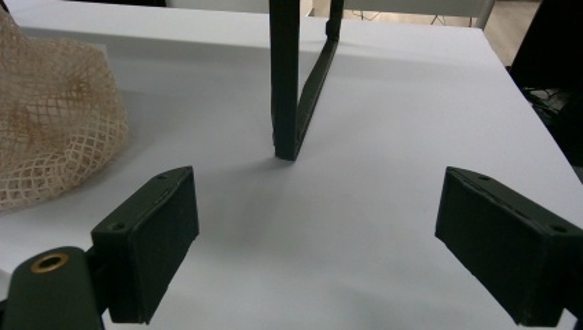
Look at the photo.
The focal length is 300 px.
**Question:** depth from camera for the point at (227, 250)
[mm] Roughly is fine.
**Answer:** 141 millimeters

**Question:** depth from camera for the point at (465, 103)
[mm] Roughly is fine.
**Answer:** 232 millimeters

**Question:** depth from camera for the point at (325, 171)
[mm] Roughly is fine.
**Answer:** 179 millimeters

**Question:** depth from camera for the point at (363, 223)
[mm] Roughly is fine.
**Answer:** 152 millimeters

**Question:** depth from camera for the point at (274, 215)
[mm] Roughly is fine.
**Answer:** 156 millimeters

**Question:** depth from camera for the point at (380, 275)
[mm] Roughly is fine.
**Answer:** 132 millimeters

**Question:** Estimate, in the real 3D scene, the distance from the point at (409, 249) to the point at (363, 223). [mm] Roughly is fine.
**Answer:** 24 millimeters

